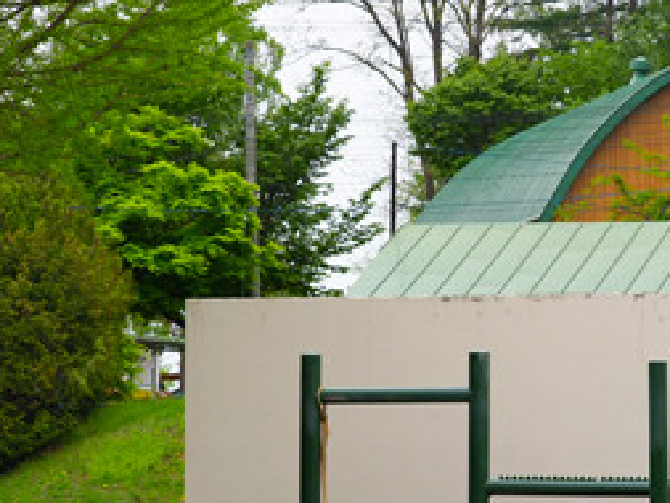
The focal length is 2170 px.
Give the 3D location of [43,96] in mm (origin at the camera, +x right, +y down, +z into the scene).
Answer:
(-2698, -1435, 20217)

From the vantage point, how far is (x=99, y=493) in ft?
118

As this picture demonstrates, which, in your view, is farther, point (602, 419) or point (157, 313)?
point (157, 313)

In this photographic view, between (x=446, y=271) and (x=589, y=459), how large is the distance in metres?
2.81

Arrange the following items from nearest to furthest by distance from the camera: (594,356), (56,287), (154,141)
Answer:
(594,356), (56,287), (154,141)

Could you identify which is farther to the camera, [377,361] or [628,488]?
[377,361]

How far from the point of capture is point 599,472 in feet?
66.2

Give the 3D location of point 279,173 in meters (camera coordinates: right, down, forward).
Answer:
(-1.44, -2.02, 56.30)

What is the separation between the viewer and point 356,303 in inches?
811

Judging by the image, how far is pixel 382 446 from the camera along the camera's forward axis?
2065 centimetres

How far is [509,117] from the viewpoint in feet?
173

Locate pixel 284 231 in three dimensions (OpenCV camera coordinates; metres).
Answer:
(-1.30, -0.51, 56.37)

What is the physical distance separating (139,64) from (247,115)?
31.8 metres

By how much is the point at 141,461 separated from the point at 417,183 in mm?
27438

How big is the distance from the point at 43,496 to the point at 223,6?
17.3 m

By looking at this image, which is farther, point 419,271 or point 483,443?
point 419,271

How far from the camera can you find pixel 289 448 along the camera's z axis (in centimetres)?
2069

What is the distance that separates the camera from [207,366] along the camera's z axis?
21.0 m

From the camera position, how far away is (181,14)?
66.6ft

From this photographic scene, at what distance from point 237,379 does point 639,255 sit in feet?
13.6

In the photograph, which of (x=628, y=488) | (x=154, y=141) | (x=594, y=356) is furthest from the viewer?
(x=154, y=141)

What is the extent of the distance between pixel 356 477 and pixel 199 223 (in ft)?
100

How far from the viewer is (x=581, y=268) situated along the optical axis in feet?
70.2
